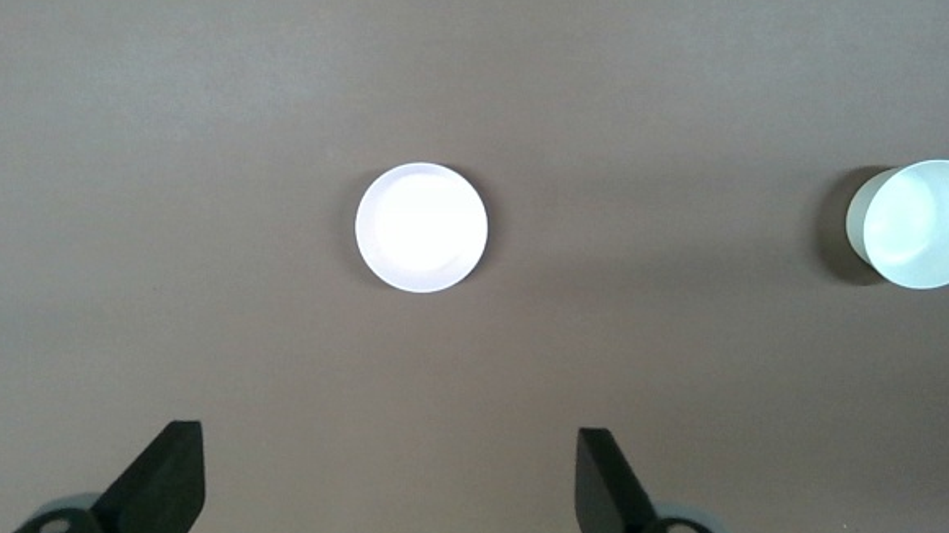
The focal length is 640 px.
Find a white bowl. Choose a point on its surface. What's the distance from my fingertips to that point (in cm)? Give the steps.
Where the fingertips would meet: at (390, 464), depth ≈ 16.4 cm
White bowl: at (904, 228), depth ≈ 59.3 cm
Forward = object depth - fingertip depth = 59.3 - 16.4 = 42.9 cm
Right of the fingertips ≈ 45.7 cm
Down from the fingertips ≈ -5.9 cm
Total distance = sqrt(forward^2 + right^2 + down^2) = sqrt(42.9^2 + 45.7^2 + (-5.9)^2) = 63.0 cm
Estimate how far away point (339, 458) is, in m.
0.66
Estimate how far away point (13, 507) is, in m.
0.67
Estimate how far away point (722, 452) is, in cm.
64.8
